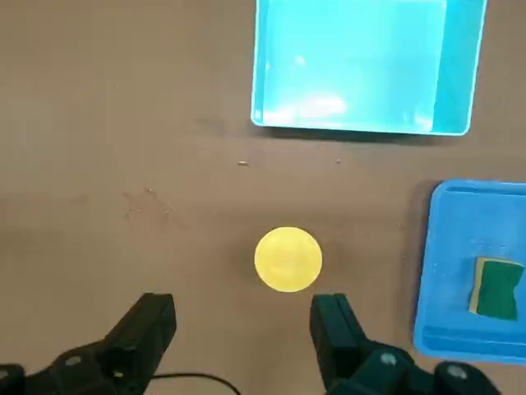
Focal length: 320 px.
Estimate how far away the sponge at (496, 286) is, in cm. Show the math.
Physical size ≈ 10.4 cm
Opposite edges: (492, 316), (500, 259)
Apparent size = √((500 − 492)² + (316 − 259)²) = 58 px
Depth = focal length × physical size ÷ apparent size = 320 × 10.4 ÷ 58 = 57.4 cm
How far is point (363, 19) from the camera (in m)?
0.531
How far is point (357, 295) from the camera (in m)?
0.604
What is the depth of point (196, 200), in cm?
59.6
